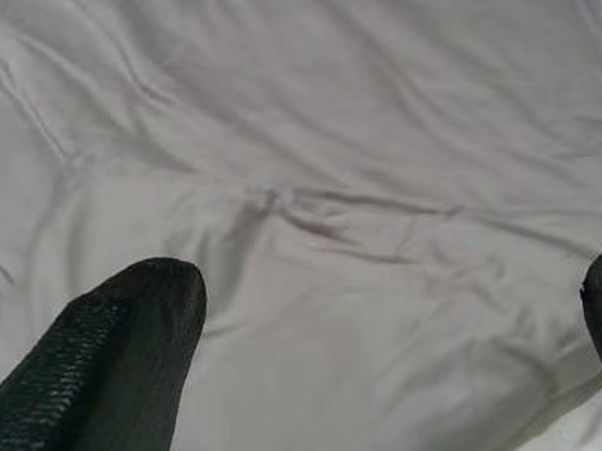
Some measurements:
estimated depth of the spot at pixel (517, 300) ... 34.9 cm.
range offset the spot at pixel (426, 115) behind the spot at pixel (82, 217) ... 19.7 cm.
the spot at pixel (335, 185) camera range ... 52.1 cm.
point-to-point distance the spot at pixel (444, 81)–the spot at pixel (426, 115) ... 7.7 cm.
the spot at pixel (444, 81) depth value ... 65.0 cm.
